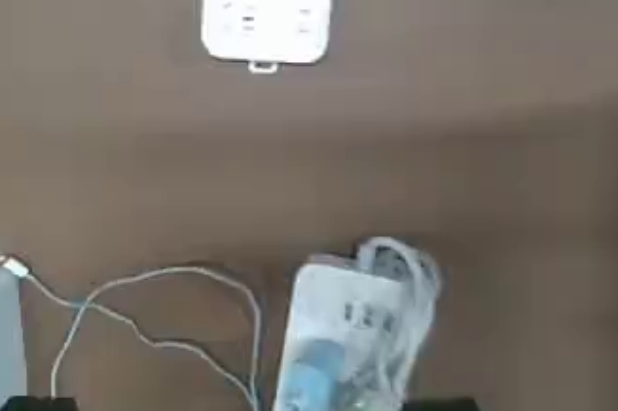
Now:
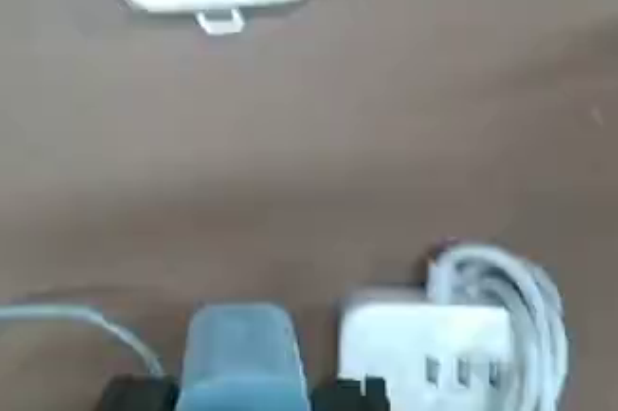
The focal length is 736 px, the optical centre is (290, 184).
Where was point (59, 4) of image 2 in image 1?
[165, 40]
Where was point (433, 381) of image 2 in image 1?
[348, 319]
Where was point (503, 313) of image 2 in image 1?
[398, 285]
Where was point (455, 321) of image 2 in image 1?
[368, 284]
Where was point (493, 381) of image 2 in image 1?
[386, 326]
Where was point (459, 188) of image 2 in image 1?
[401, 200]
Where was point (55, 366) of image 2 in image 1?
[125, 256]
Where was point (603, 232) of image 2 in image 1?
[500, 249]
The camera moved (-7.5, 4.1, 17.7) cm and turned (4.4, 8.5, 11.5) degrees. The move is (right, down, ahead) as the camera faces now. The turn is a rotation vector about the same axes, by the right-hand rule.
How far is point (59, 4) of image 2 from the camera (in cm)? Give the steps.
Same point in image 1: (165, 40)
Lens distortion: small
With the camera's turn undone = (165, 40) rotated by (-4.4, -8.5, -11.5) degrees = (30, 133)
Parallax in y = 133 − 4 = 129 px
Pixels from centre = 133 − 184 = -51 px
Depth = (focal length × move down − pixels from centre × move ahead) ÷ parallax = (736 × 4.1 − (-51) × 17.7) ÷ 129 = (3017.6 − (-902.7)) ÷ 129 = 3920.3 ÷ 129 = 30.4 cm
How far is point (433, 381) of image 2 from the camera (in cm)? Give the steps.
Same point in image 1: (348, 319)
Lens distortion: small
With the camera's turn undone = (348, 319) rotated by (-4.4, -8.5, -11.5) degrees = (271, 374)
Parallax in x = 271 − 433 = -162 px
Pixels from centre = 271 − 290 = -19 px
Depth = (focal length × move right − pixels from centre × move ahead) ÷ parallax = (736 × (-7.5) − (-19) × 17.7) ÷ (-162) = (-5520 − (-336.3)) ÷ (-162) = -5183.7 ÷ (-162) = 32.0 cm
